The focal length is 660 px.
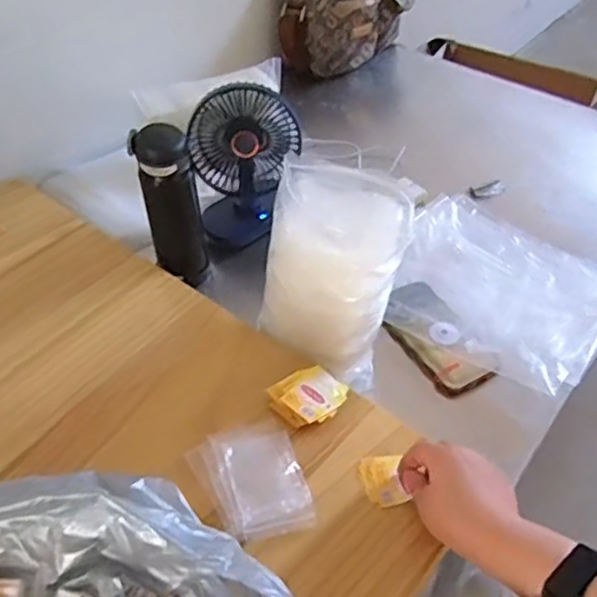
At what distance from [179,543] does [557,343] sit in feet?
1.666

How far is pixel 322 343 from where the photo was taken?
70.3 centimetres

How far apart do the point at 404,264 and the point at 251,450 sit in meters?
0.358

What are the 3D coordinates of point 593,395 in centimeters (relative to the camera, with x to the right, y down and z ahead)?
(57.8, 19.0, 127.8)

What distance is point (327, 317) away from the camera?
680 millimetres

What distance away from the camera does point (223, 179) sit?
36.57 inches

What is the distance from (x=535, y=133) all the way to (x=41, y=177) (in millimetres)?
901

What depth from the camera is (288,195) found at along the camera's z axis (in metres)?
0.624

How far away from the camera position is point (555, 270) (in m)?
0.884

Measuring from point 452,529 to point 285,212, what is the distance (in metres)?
0.315

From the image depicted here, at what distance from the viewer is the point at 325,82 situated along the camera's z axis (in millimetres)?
1274

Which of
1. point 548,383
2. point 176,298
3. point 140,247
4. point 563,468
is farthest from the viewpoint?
point 563,468

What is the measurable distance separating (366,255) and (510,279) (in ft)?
1.103

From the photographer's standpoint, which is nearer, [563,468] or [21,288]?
[21,288]

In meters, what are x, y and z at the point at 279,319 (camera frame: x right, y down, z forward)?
(-0.021, 0.022, 0.726)

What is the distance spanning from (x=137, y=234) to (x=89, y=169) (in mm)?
225

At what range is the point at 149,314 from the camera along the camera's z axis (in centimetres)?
80.1

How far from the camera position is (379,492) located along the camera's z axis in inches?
24.16

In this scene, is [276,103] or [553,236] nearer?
[276,103]

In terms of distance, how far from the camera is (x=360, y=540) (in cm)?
59.0

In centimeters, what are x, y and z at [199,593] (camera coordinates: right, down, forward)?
(-7.1, 21.3, 49.6)

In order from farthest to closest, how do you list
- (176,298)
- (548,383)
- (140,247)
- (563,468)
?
(563,468) > (140,247) > (176,298) > (548,383)

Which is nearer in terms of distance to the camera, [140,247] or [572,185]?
[140,247]
